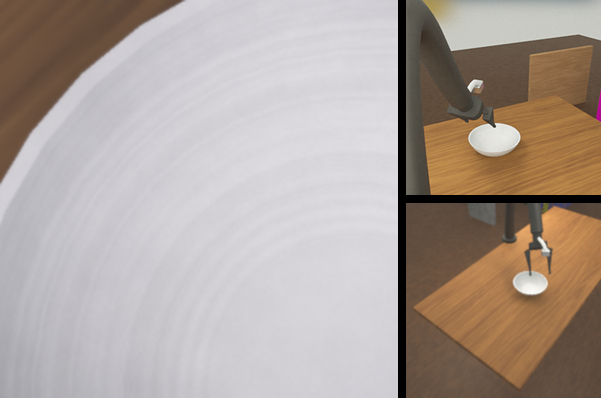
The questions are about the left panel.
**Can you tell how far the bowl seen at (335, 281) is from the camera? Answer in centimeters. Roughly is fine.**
19 cm

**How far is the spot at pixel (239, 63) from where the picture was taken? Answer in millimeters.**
171 mm

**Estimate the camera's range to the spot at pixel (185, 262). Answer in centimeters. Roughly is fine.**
18 cm

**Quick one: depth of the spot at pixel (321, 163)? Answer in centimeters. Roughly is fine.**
19 cm

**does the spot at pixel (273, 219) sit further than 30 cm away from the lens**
No

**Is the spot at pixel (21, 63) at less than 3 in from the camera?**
No

